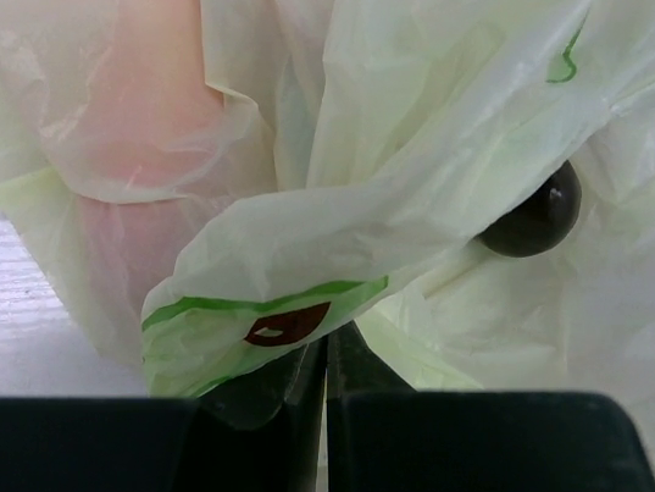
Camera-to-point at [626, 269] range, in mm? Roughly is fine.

276

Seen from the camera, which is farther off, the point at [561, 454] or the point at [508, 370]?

point at [508, 370]

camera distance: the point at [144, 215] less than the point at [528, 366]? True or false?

true

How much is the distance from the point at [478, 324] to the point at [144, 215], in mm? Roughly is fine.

177

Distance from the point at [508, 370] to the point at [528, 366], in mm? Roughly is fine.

13

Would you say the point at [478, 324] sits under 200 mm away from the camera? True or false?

false

